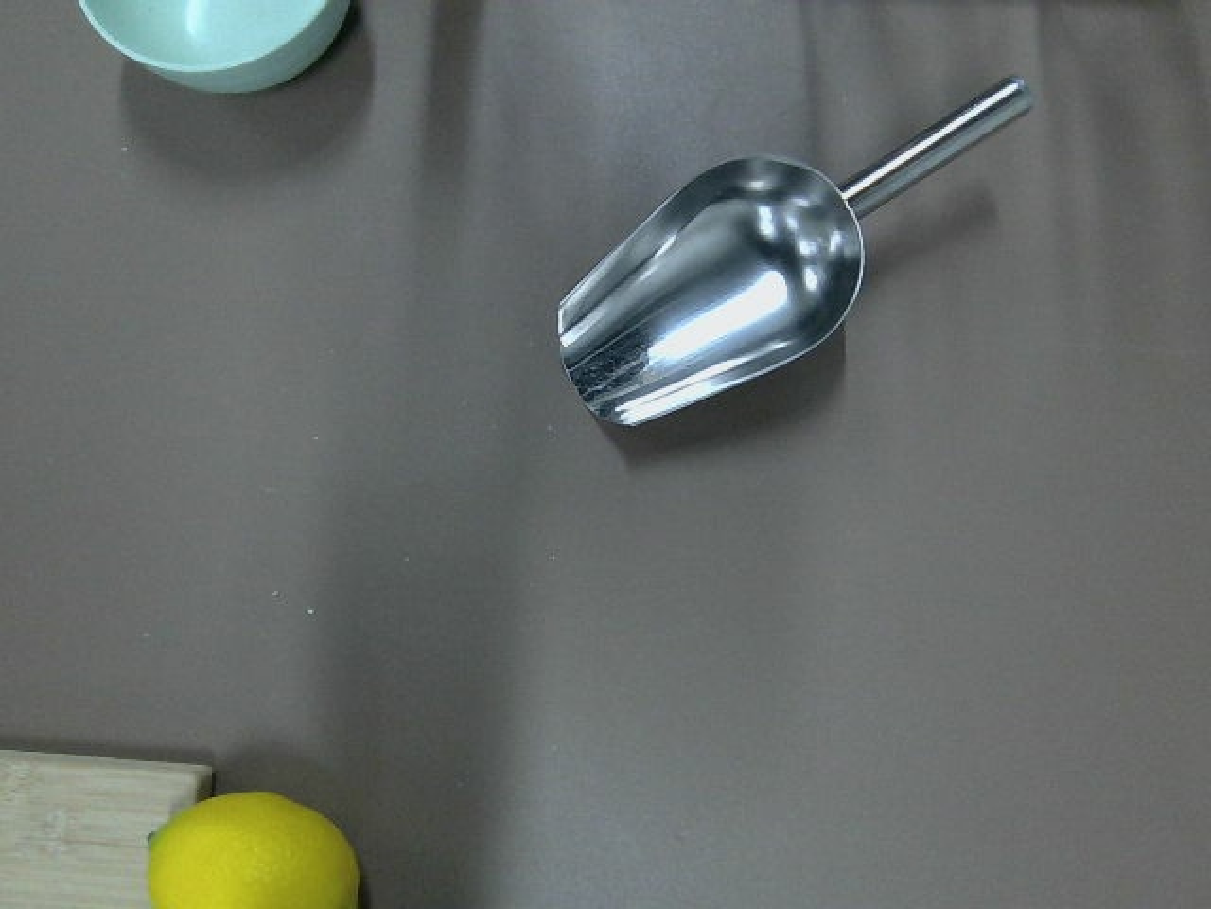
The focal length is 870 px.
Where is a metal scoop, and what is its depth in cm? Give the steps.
Location: (738, 275)
Edge pixels: (761, 158), (842, 319)
Span in pixels = sqrt((842 - 761)^2 + (319 - 158)^2) = 180 px
Actual span ≈ 8.2 cm
Distance = focal length * actual span / span in pixels = 870 * 8.2 / 180 = 39.6 cm
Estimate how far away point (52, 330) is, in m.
0.441
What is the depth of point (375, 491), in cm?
42.3
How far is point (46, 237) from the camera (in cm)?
44.9
